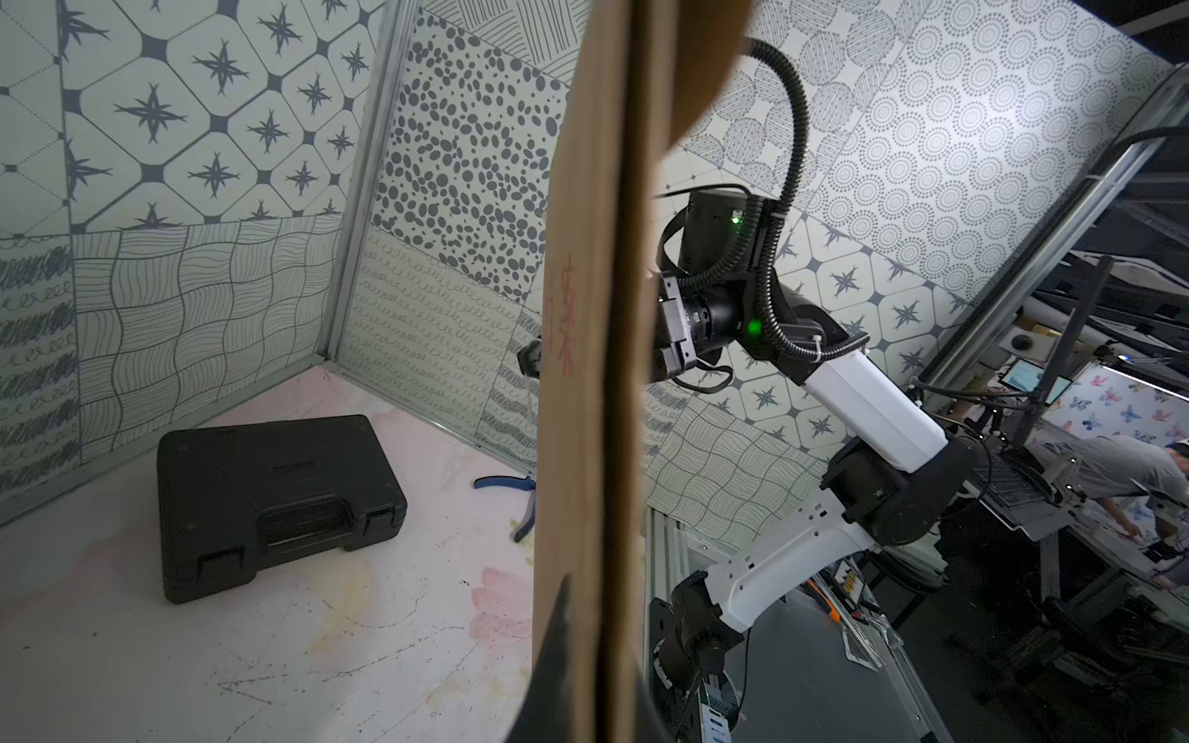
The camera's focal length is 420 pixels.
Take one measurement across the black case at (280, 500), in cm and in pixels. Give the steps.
Real size ≈ 18.0 cm
Edge pixels: (273, 422), (286, 561)
Size in pixels = √((286 - 273)² + (561 - 422)²) = 140 px
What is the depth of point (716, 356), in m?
0.364
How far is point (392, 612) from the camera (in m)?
0.502
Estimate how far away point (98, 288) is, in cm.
43.3
